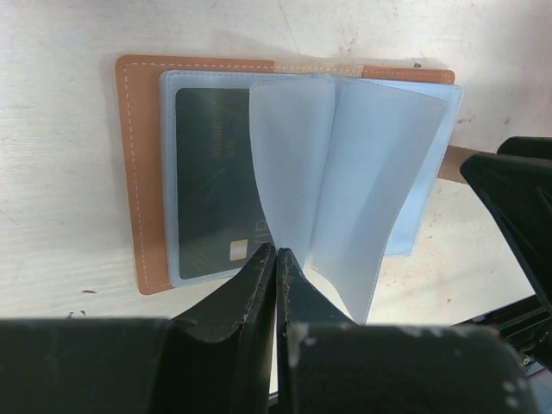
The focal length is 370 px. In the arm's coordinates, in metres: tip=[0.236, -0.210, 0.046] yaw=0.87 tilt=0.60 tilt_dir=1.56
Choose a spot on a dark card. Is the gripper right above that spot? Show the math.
Dark card: pixel (222, 223)
Going straight down, the gripper lands at: (243, 213)
Offset right in the image ~ -0.011 m
Offset up in the image ~ -0.003 m
Image right, in the arm's axes = (cos(yaw), sin(yaw)) = (cos(0.87), sin(0.87)) = (0.645, 0.764)
Image up, in the arm's axes = (-sin(yaw), cos(yaw)) = (-0.764, 0.645)
Move = offset right * image right + offset up * image up = -0.011 * (0.645, 0.764) + (-0.003) * (-0.764, 0.645) = (-0.005, -0.010) m
New position = tip + move = (0.236, -0.210) + (-0.005, -0.010) = (0.231, -0.220) m
Length of the move = sqrt((-0.005)**2 + (-0.010)**2) = 0.011 m
Lined up (within 0.02 m)? 0.011 < 0.02, so yes
